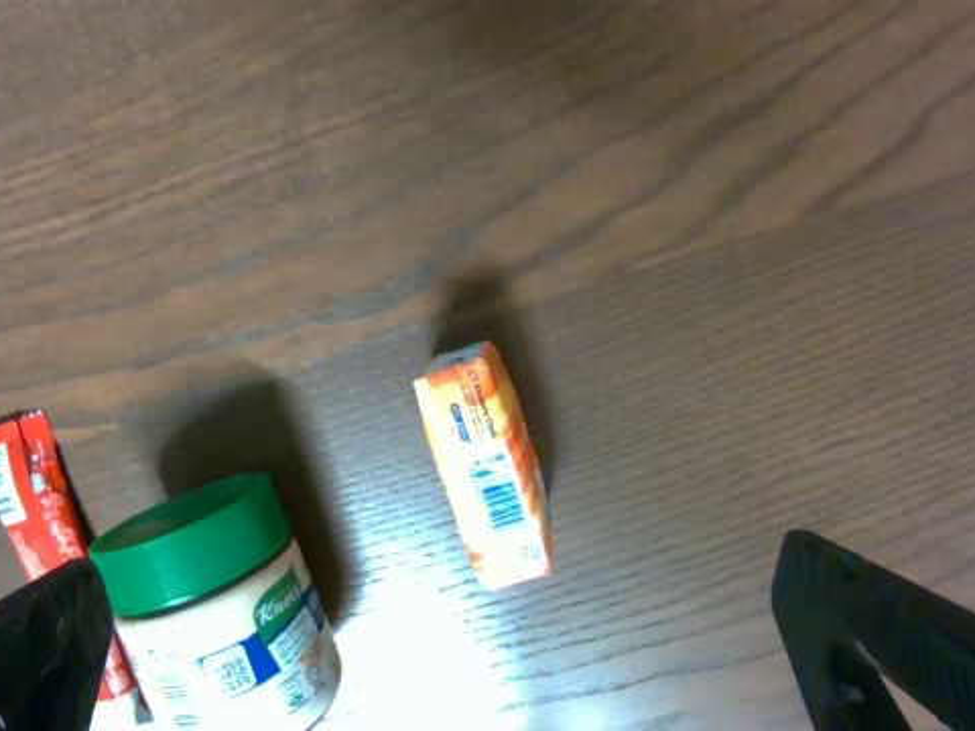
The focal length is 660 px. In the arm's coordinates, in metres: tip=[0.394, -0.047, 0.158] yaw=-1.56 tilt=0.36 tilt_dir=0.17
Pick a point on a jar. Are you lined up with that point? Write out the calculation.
Jar: at (220, 620)
Going straight down, the gripper lands at: (448, 446)
Error right in the image ≈ -0.072 m
Error up in the image ≈ -0.055 m
Image right, in the arm's axes = (cos(yaw), sin(yaw)) = (cos(-1.56), sin(-1.56)) = (0.011, -1.000)
Image up, in the arm's axes = (-sin(yaw), cos(yaw)) = (1.000, 0.011)
Move = error right × image right + error up × image up = -0.072 × (0.011, -1.000) + (-0.055) × (1.000, 0.011) = (-0.056, 0.071) m
Target = tip + move = (0.394, -0.047) + (-0.056, 0.071) = (0.338, 0.024) m
Distance to move = √((-0.056)² + 0.071²) = 0.090 m
Lined up (within 0.02 m)? 0.090 ≥ 0.02, so no
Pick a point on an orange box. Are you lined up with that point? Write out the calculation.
Orange box: at (474, 419)
Going straight down, the gripper lands at: (448, 446)
Error right in the image ≈ 0.008 m
Error up in the image ≈ 0.009 m
Image right, in the arm's axes = (cos(yaw), sin(yaw)) = (cos(-1.56), sin(-1.56)) = (0.011, -1.000)
Image up, in the arm's axes = (-sin(yaw), cos(yaw)) = (1.000, 0.011)
Move = error right × image right + error up × image up = 0.008 × (0.011, -1.000) + 0.009 × (1.000, 0.011) = (0.009, -0.008) m
Target = tip + move = (0.394, -0.047) + (0.009, -0.008) = (0.403, -0.055) m
Distance to move = √(0.009² + (-0.008)²) = 0.012 m
Lined up (within 0.02 m)? 0.012 < 0.02, so yes
